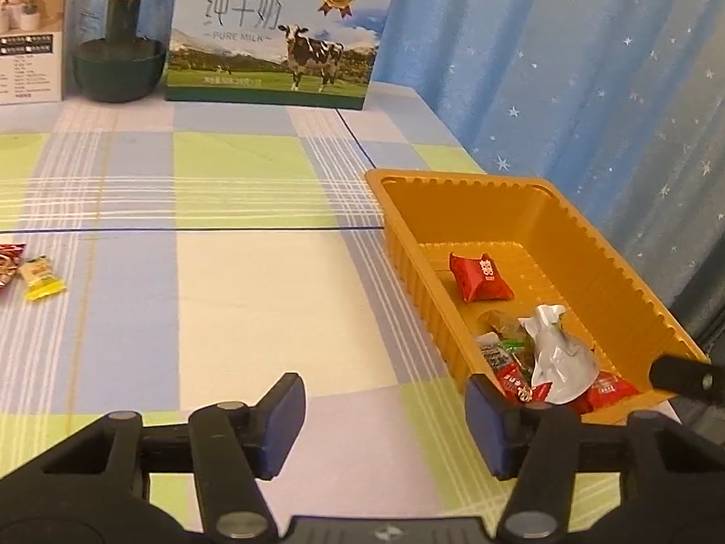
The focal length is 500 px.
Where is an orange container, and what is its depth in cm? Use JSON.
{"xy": [548, 252], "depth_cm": 47.7}
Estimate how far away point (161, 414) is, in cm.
26.2
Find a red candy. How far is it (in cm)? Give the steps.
Position in the image: (478, 279)
Edge pixels: (479, 259), (483, 299)
Span in the image = √((483 - 479)² + (299 - 259)²) = 40 px
Real span ≈ 3.4 cm
Depth = focal length × real span / span in the image = 500 × 3.4 / 40 = 42.5 cm
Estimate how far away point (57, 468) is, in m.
0.069
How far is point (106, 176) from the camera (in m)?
0.411
